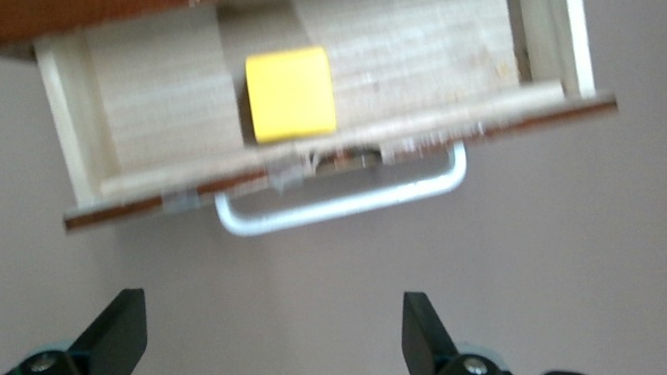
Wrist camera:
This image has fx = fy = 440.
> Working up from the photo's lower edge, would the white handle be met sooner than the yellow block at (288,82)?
Yes.
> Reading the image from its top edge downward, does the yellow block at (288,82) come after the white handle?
No.
